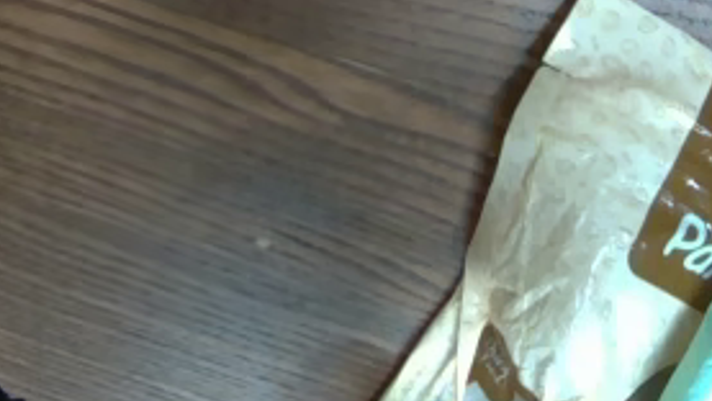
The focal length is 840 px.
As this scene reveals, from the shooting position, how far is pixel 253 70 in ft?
0.81

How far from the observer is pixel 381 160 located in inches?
9.89

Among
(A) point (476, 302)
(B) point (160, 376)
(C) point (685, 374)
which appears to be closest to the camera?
(C) point (685, 374)

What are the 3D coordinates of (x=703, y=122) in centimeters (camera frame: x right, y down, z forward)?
(9.3, -2.1, 21.7)

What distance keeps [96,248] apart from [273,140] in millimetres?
68

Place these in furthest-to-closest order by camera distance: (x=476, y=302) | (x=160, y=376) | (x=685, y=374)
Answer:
(x=160, y=376) → (x=476, y=302) → (x=685, y=374)

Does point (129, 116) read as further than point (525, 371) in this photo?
Yes

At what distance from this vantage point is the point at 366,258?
0.26 metres

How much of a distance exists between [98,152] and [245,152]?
46mm

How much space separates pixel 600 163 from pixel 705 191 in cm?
2.9

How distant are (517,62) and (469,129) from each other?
0.02 meters

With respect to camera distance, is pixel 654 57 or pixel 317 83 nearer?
pixel 654 57

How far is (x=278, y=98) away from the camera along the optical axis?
249mm

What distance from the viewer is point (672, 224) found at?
214mm

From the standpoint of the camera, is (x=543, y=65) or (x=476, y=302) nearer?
(x=543, y=65)

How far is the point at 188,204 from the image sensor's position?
0.26m

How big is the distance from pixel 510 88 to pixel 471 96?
11 millimetres

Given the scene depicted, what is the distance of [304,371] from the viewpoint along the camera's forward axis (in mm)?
275

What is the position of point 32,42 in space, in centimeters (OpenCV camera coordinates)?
(-9.7, -4.8, 25.4)

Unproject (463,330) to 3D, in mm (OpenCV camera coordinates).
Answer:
(33, 39, 254)

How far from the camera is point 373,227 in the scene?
0.26 metres

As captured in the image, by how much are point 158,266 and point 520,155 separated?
12.1 cm

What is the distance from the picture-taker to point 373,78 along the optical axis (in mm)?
244
